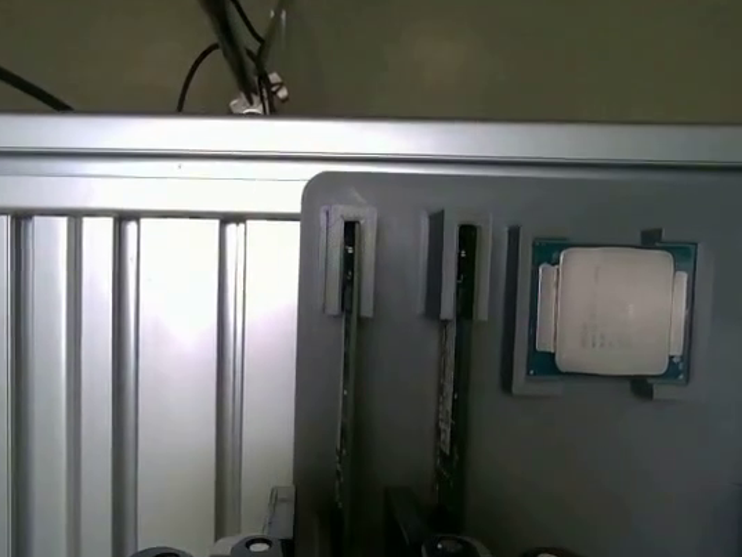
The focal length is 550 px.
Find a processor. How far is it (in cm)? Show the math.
Location: (614, 310)
Edge pixels: (531, 308), (690, 313)
Apparent size = sqrt((690 - 531)**2 + (313 - 308)**2) = 159 px
True size ~ 5.2 cm
Distance from the camera = focal length * true size / apparent size = 550 * 5.2 / 159 = 18.0 cm
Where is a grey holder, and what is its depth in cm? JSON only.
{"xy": [605, 487], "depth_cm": 19.4}
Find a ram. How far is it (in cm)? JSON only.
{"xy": [343, 378], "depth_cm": 18.7}
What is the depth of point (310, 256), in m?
0.194
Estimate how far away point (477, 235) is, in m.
0.168
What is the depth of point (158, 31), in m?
1.046
